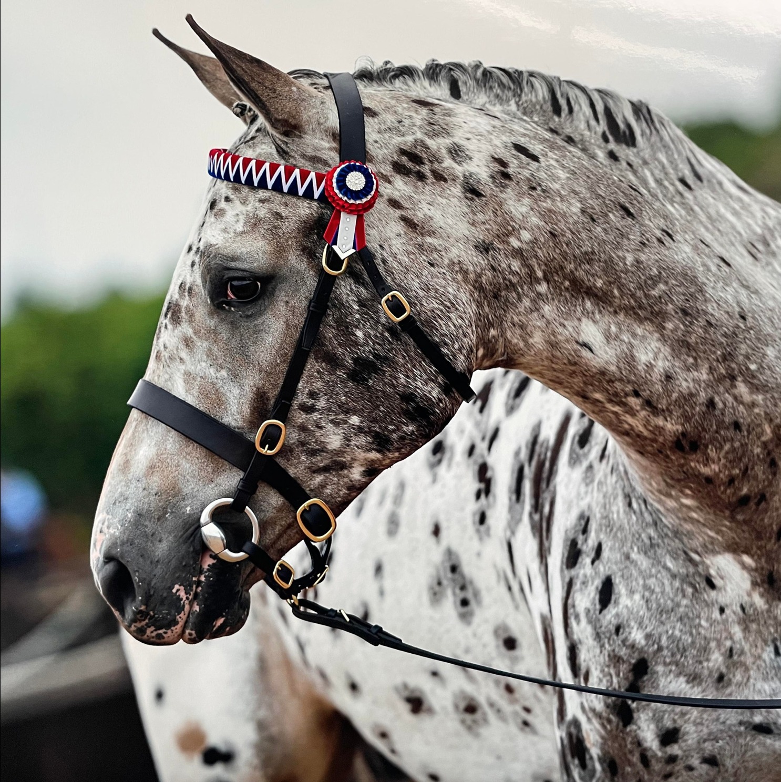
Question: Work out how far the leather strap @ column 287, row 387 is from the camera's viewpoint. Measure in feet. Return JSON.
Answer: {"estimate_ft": 4.3}

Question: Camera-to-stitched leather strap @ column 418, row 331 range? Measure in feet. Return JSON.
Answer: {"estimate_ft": 4.3}

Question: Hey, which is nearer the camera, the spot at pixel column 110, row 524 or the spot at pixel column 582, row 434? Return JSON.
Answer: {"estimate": "spot at pixel column 110, row 524"}

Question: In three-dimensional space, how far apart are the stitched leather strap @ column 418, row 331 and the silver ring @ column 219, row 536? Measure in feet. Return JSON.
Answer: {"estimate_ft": 1.0}

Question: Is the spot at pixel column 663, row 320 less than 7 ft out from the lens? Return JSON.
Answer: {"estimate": true}

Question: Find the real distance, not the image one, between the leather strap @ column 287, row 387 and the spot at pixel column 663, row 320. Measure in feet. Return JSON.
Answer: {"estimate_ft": 1.4}

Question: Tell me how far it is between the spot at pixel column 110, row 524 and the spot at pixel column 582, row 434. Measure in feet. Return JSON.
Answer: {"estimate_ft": 2.1}

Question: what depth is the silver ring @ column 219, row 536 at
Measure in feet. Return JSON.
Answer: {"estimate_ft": 4.2}

